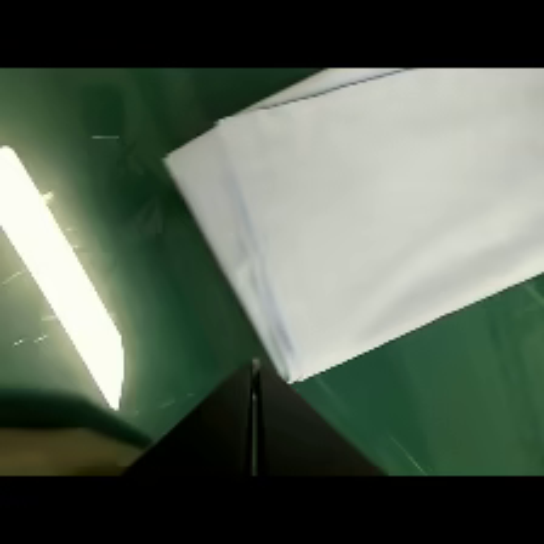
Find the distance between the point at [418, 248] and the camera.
About 37.5 cm.
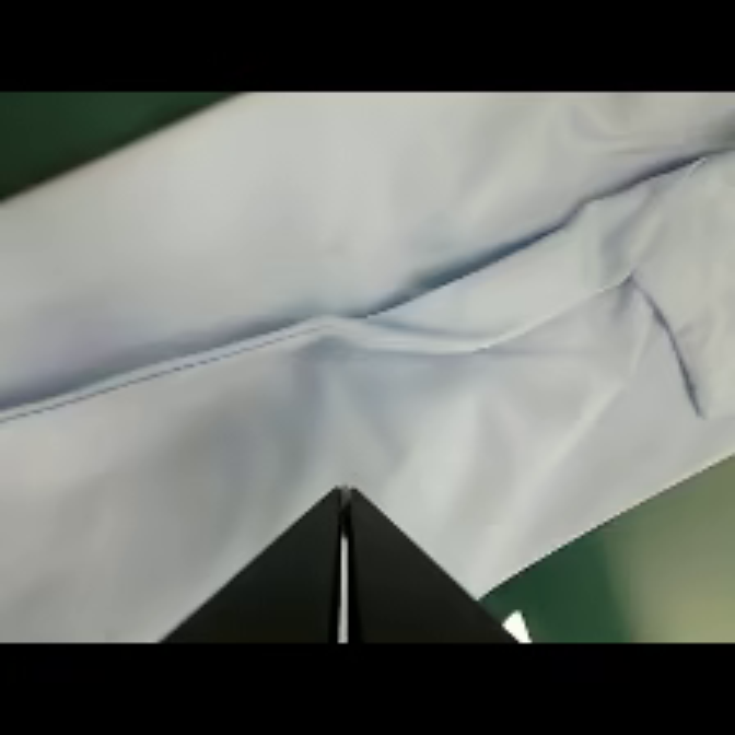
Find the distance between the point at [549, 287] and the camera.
About 32.0 cm.
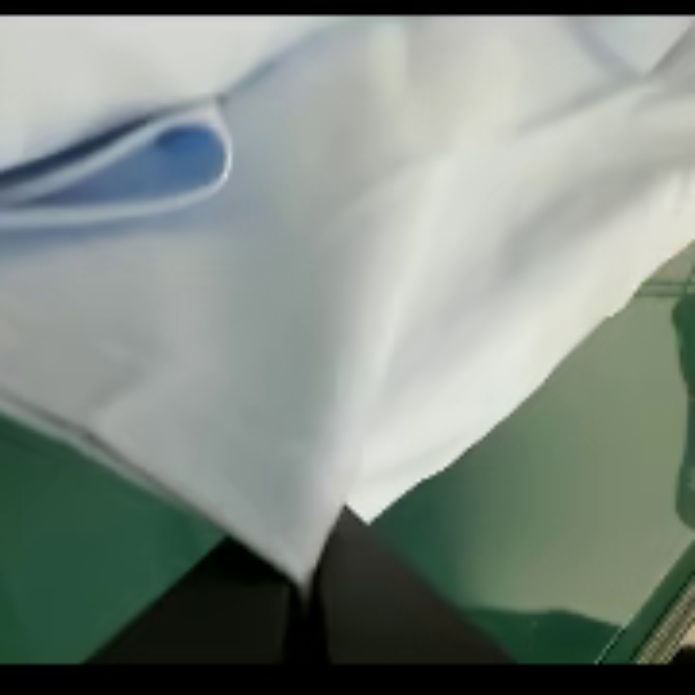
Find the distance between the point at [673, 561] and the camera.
About 65.1 cm.
